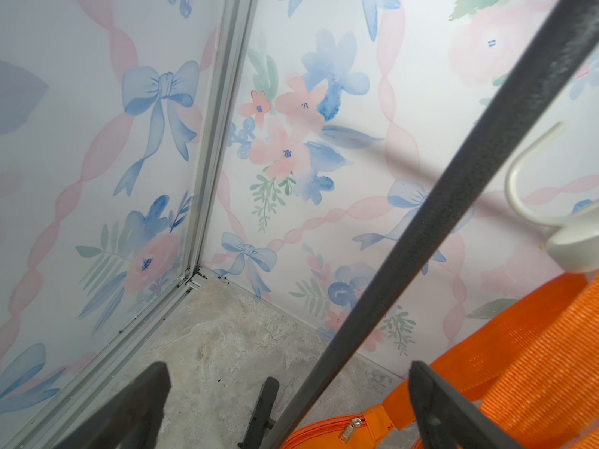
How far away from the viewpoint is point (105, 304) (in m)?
0.397

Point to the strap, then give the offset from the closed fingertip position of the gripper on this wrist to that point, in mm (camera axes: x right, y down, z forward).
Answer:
[558, 350], offset (133, 7, 36)

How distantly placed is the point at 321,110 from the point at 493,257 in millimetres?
393

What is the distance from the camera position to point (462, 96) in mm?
380

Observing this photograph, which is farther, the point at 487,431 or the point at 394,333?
the point at 394,333

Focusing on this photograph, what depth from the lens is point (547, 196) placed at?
0.408m

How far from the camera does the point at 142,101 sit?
0.297 meters

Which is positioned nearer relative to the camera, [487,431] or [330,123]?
[487,431]

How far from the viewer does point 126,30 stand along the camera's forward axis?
0.244 meters

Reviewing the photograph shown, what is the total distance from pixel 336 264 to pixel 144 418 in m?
0.492

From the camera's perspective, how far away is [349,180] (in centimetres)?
46.9

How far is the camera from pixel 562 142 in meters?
0.377

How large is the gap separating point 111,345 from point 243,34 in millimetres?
554

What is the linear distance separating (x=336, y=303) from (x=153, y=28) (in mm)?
551

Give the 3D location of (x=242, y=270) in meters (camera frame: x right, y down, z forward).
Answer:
(-0.145, 0.109, 0.622)

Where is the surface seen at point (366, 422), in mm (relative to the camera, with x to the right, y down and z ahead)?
(82, 231, 312)

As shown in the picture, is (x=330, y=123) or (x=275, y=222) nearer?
(x=330, y=123)

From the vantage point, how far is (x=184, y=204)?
1.650 feet
